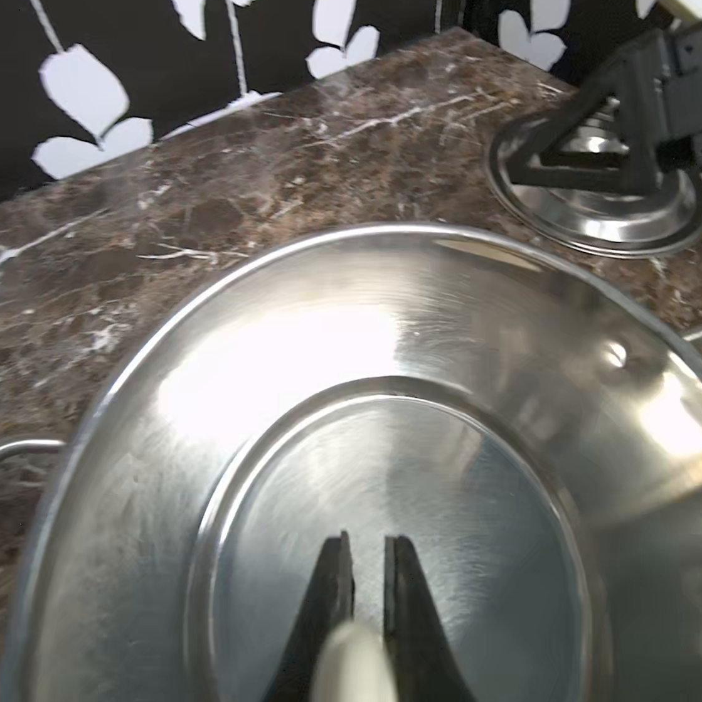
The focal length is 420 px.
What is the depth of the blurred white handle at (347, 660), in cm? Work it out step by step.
Physical size ≈ 1.1 cm
Endpoints: (318, 660), (389, 660)
Size in the image = 389 - 318 = 71 px
Distance = focal length * physical size / size in the image = 420 * 1.1 / 71 = 6.5 cm
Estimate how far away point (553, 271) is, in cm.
19.7
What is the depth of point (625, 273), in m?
0.429
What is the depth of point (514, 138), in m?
0.554
